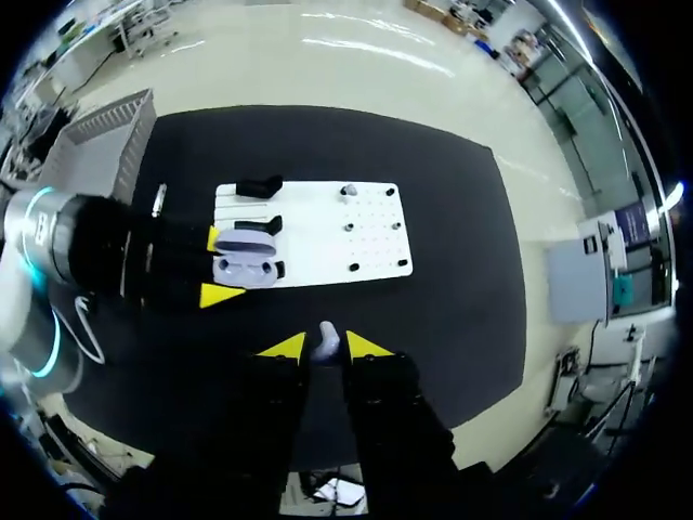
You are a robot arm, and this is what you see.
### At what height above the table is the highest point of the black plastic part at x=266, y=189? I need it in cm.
3.9cm

